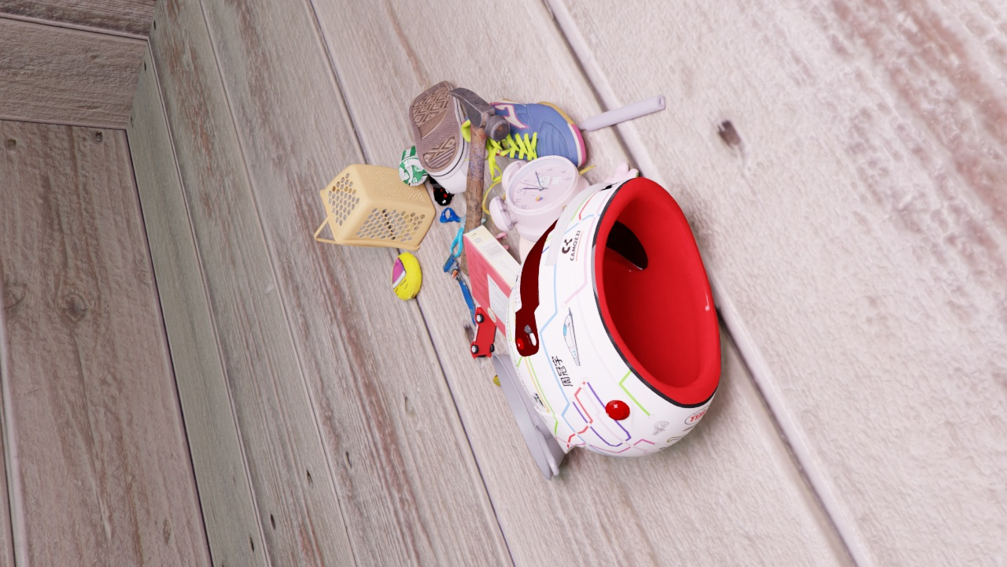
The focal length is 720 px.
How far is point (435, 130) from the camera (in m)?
1.188
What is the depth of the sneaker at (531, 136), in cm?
106.7
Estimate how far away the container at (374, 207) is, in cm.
134.1
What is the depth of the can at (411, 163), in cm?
130.6
